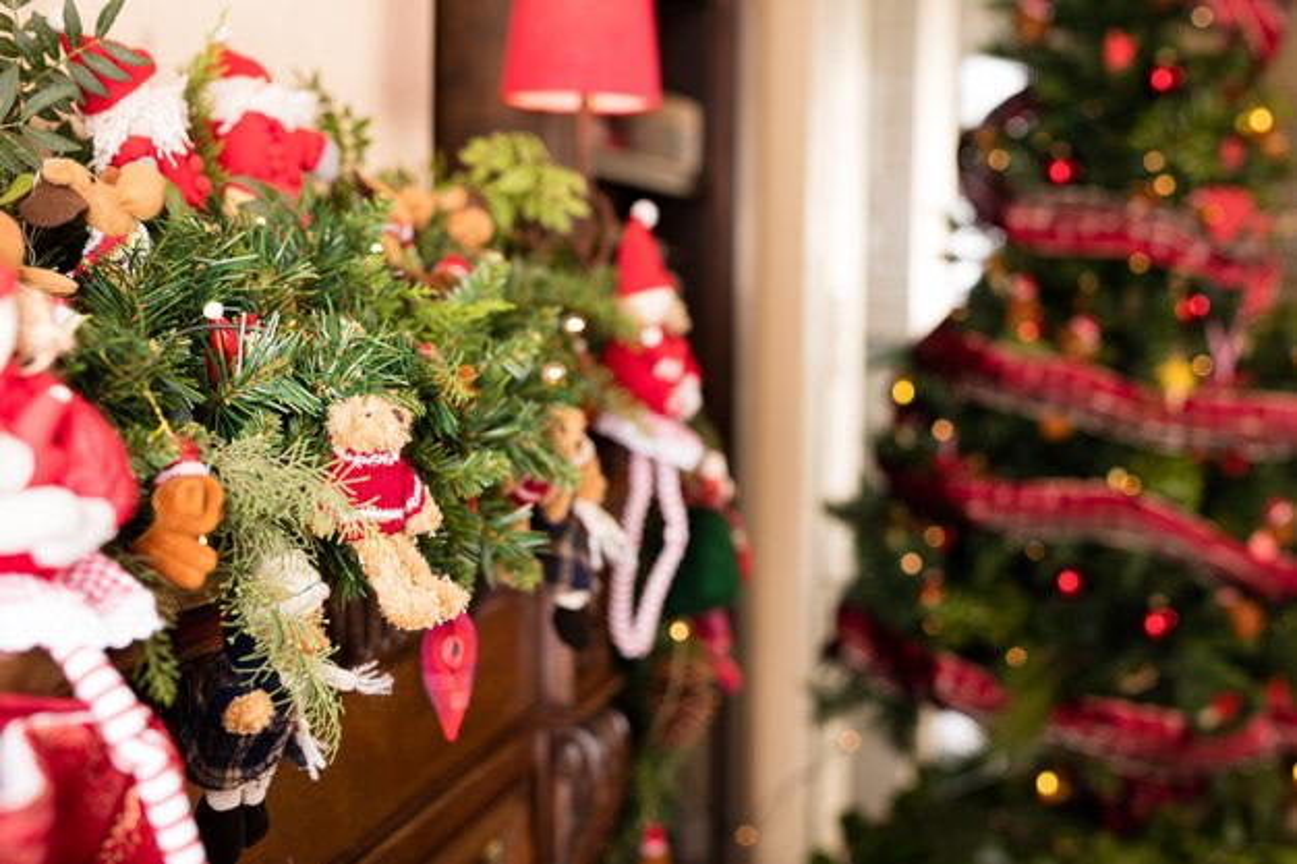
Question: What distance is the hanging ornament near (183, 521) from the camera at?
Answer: approx. 1.06 m

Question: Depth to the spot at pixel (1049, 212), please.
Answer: approx. 2.45 m

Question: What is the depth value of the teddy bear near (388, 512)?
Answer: approx. 1.19 m

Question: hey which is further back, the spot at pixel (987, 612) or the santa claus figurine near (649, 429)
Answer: the spot at pixel (987, 612)

